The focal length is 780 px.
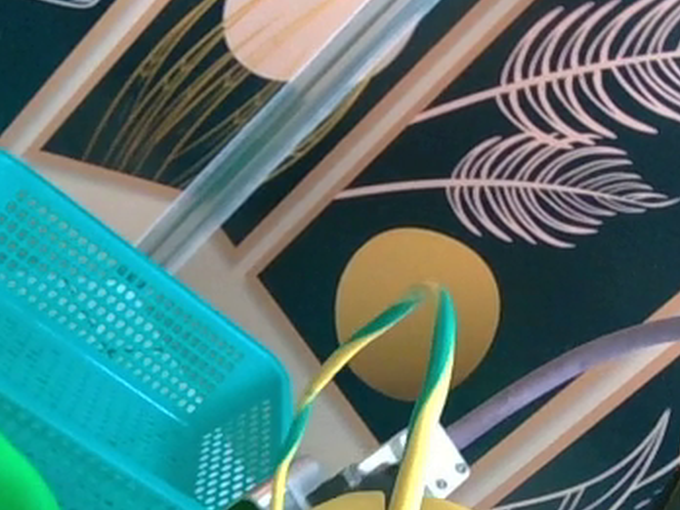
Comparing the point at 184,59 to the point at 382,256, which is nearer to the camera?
the point at 184,59

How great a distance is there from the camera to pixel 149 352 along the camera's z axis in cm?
74.2

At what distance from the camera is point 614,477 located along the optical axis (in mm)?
698

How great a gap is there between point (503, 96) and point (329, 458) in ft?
1.37

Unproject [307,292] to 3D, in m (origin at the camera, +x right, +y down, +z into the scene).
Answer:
(-0.035, 0.041, 0.852)

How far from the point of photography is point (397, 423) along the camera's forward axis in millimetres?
793

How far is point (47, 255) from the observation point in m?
0.70

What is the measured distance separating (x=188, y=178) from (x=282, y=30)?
0.20m

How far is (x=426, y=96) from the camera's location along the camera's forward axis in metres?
0.81

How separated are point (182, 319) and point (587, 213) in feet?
1.30

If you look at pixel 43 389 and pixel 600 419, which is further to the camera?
pixel 600 419

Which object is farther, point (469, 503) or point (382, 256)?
point (382, 256)

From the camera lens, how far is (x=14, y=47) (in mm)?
599

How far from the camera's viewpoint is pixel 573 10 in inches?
29.43

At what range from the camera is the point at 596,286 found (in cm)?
71.9

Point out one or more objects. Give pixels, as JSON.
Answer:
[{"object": "yellow-green cable", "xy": [423, 401]}]

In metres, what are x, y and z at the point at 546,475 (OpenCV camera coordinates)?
(0.196, 0.210, 0.725)

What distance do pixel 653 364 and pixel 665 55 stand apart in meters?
0.29
